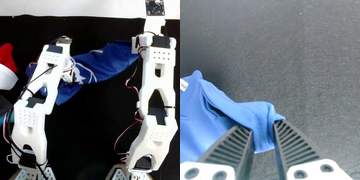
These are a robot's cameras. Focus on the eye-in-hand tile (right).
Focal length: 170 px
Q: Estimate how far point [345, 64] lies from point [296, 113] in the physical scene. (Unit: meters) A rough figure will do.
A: 0.11 m
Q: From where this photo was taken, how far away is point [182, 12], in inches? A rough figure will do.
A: 11 in
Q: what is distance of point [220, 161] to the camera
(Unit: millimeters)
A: 84 mm
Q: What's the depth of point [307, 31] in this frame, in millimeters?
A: 271 mm
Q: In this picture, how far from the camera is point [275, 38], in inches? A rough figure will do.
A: 11 in
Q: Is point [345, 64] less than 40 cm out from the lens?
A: yes
